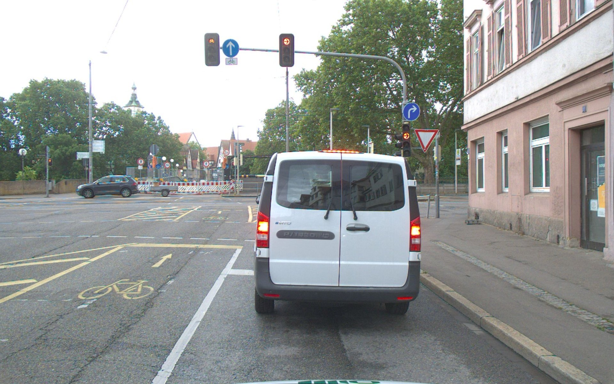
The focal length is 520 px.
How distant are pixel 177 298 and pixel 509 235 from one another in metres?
10.0

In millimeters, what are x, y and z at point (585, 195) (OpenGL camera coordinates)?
(6010, -140, -11368)

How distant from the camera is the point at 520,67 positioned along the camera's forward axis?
560 inches

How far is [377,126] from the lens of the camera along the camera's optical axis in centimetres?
4970

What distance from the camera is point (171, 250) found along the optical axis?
36.9 ft

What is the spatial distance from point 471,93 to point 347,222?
48.2ft

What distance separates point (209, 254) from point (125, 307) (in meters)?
4.37

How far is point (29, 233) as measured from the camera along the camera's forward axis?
14539 millimetres

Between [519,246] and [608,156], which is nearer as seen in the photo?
[608,156]

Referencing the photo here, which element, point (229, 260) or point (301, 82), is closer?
point (229, 260)

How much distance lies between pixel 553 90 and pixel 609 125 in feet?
8.08

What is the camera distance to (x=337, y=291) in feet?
17.5

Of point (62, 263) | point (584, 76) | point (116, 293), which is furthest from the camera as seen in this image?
point (584, 76)

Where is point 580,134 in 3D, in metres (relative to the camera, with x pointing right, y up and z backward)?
(5.92, 1.13, -11.39)

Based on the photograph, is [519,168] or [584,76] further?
[519,168]

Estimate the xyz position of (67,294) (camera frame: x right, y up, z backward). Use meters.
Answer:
(-3.33, -1.37, -7.05)

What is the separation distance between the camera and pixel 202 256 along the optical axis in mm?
10492

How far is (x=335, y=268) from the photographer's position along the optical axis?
5.45 meters

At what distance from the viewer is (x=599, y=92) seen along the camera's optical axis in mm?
10136

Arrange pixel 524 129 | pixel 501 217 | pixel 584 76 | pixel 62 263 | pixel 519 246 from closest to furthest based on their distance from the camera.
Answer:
pixel 62 263 < pixel 584 76 < pixel 519 246 < pixel 524 129 < pixel 501 217

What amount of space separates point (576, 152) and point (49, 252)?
11.4m

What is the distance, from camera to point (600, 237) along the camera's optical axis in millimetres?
11493

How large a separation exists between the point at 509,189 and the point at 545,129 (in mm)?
2633
